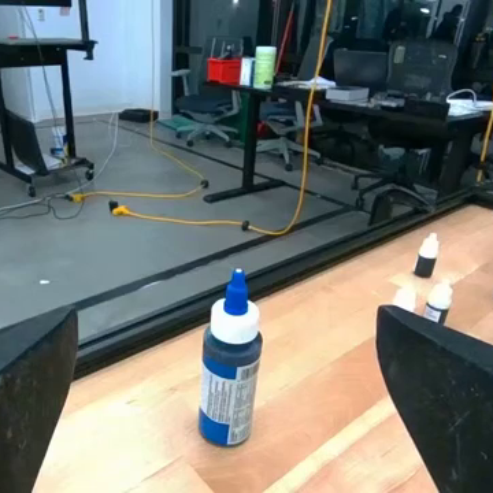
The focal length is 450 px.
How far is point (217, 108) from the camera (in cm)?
353.7
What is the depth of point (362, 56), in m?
2.512
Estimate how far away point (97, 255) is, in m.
2.223
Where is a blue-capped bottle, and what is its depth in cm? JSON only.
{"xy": [229, 362], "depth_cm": 24.8}
